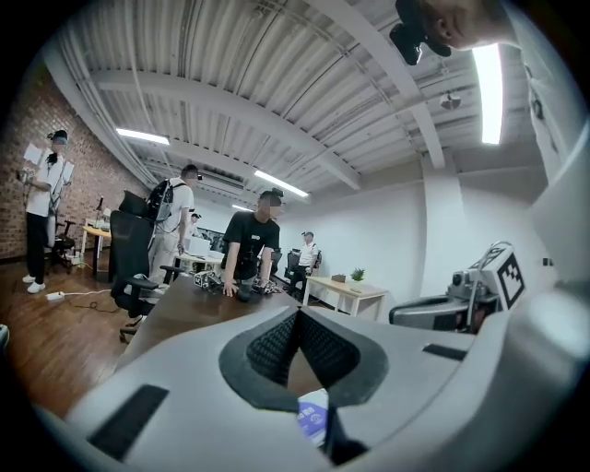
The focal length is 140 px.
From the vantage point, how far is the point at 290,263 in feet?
11.248

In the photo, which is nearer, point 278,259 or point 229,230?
point 229,230

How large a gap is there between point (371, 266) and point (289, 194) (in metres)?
2.841

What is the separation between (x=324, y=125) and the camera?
172.1cm

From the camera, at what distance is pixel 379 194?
2.335m

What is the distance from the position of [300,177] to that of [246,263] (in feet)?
9.073

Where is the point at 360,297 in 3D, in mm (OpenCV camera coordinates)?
(733, 692, 1422)

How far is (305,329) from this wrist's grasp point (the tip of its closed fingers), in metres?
0.024

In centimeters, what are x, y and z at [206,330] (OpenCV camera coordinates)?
(-5.3, 5.5, 6.4)

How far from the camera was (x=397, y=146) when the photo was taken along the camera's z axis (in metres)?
1.680

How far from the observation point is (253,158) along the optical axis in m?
2.783

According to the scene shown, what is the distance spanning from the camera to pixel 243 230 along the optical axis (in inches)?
39.69

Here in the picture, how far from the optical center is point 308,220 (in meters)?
3.948

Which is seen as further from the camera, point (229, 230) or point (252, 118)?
point (252, 118)

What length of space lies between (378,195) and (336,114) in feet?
5.244

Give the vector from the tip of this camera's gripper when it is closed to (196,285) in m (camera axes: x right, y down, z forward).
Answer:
(-0.614, 0.247, 0.611)

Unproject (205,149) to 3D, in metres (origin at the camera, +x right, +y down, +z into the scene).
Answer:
(-2.035, -1.941, 2.496)

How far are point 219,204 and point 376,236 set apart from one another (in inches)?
193.84

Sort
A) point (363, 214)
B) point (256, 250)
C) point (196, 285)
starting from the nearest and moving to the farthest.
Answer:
point (196, 285)
point (256, 250)
point (363, 214)

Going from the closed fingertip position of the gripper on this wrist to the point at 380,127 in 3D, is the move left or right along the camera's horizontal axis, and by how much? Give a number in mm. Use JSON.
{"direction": "right", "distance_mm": 1177}

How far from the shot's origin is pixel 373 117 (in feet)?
4.481

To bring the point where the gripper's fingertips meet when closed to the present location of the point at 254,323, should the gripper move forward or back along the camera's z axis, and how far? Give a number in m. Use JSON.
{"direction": "back", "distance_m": 0.031}

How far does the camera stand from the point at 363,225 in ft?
8.299

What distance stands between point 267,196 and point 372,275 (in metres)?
2.180

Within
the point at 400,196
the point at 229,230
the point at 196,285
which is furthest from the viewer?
the point at 400,196

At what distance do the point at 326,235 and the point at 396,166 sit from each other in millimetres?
2078

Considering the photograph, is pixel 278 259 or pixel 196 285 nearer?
pixel 196 285
